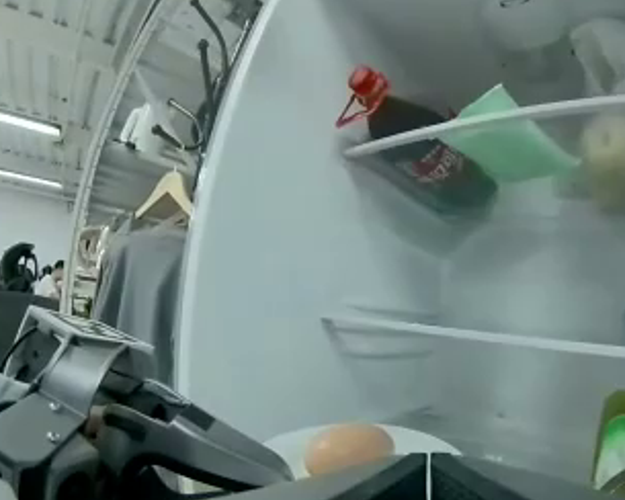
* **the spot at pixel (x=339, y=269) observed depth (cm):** 38
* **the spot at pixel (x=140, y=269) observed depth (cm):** 67
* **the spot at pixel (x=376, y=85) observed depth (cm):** 32
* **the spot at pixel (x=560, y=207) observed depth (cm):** 40
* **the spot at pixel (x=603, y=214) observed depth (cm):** 34
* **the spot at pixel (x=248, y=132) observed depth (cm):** 32
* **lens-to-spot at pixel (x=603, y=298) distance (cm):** 31
